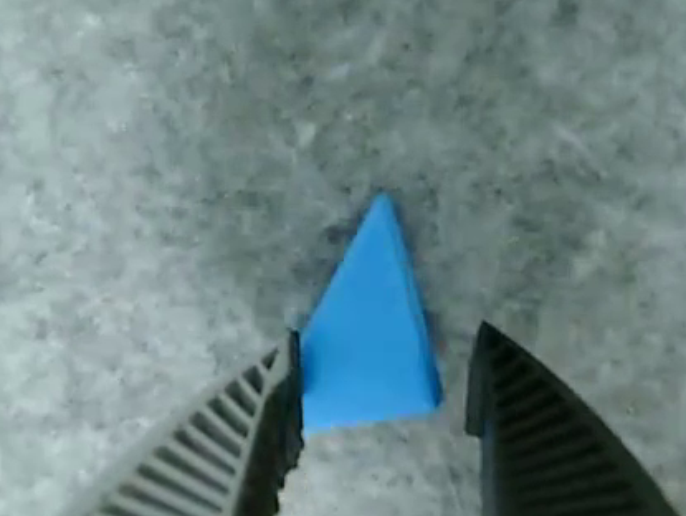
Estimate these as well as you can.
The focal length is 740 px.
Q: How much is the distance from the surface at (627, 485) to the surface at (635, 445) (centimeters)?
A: 4.5 cm.
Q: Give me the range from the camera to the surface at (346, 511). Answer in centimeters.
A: 13.5 cm.
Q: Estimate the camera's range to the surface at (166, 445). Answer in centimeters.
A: 9.7 cm.
